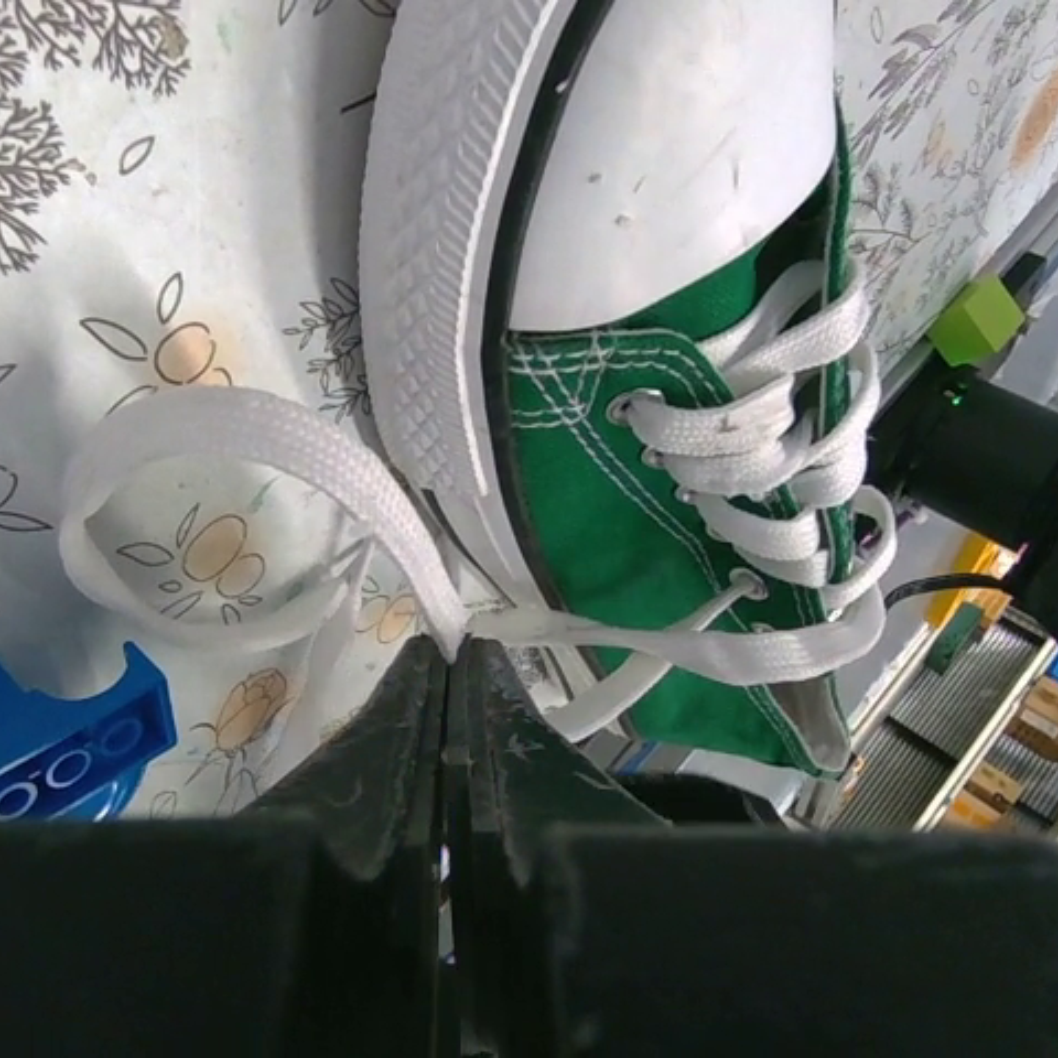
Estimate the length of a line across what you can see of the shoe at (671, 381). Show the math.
True size: about 9.1 cm
Opposite edges: (374, 411), (872, 361)
Apparent size = sqrt((872 - 374)^2 + (411 - 361)^2) = 501 px
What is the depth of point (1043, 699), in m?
3.70
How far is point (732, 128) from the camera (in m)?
0.13
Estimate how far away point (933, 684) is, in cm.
409.8
